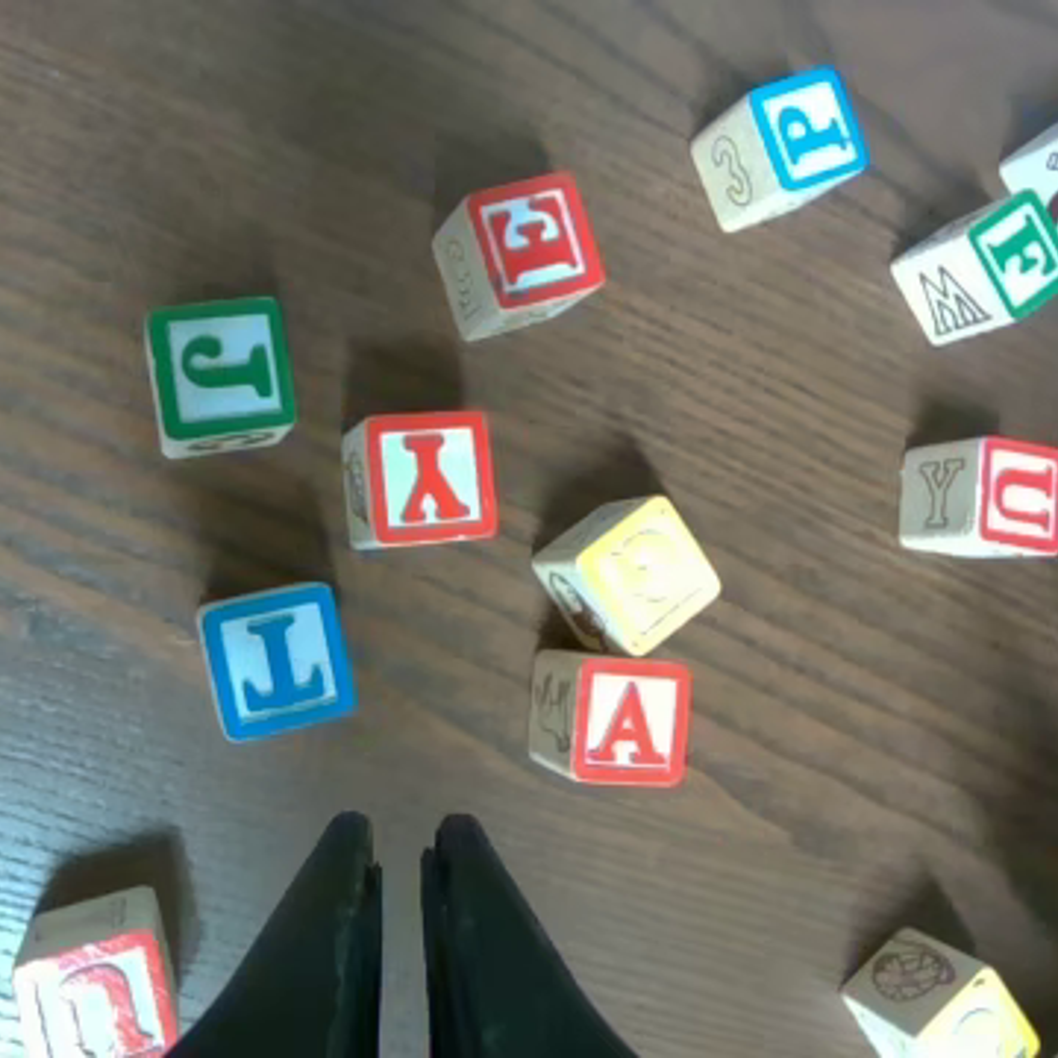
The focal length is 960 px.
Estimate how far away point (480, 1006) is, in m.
0.06
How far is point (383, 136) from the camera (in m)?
0.26
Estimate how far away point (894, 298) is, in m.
0.29
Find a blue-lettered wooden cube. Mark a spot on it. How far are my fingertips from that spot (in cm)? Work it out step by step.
Where the fingertips would meet: at (385, 868), depth ≈ 9.5 cm
Blue-lettered wooden cube: at (274, 630), depth ≈ 21.3 cm
Forward = object depth - fingertip depth = 21.3 - 9.5 = 11.8 cm
Right of the fingertips ≈ -2.6 cm
Down from the fingertips ≈ -1.1 cm
Straight-line distance = √(forward² + right² + down²) = √(11.8² + (-2.6)² + (-1.1)²) = 12.1 cm
